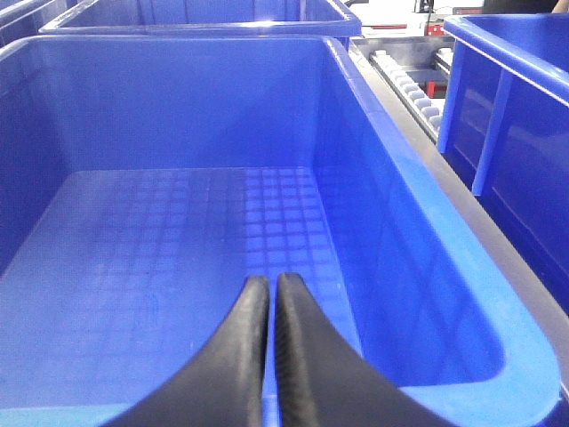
Please determine whether the empty blue bin at <498, 357> is closer to the camera than the roller lane at <409, 89>. (yes/no)
yes
farther from camera: point <52, 138> or point <380, 125>?
point <52, 138>
Which of these two is further from the camera: point <167, 22>, point <265, 205>?
point <167, 22>
How far apart, point to point, are the empty blue bin at <498, 357> and the roller lane at <409, 89> (centimetres)? Digits only.
73.8
From the camera, how far is point <332, 155> (centimetres)? Digits only.
42.1
Depth to point <130, 148>, please. (in centimetres) Digits only.
52.3
Point <34, 328> — depth (centimetres)? Digits only.
34.1
